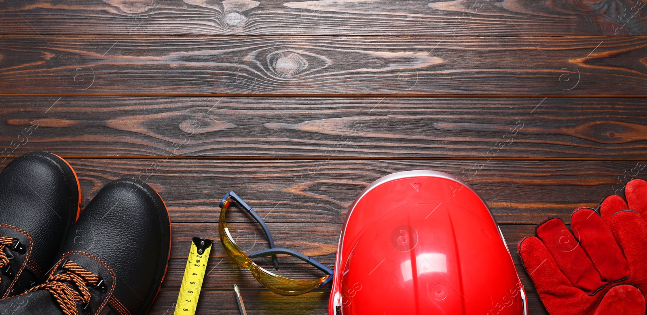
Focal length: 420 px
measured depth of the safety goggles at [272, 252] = 0.46 m
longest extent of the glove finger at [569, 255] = 0.10 m
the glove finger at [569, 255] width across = 0.03 m
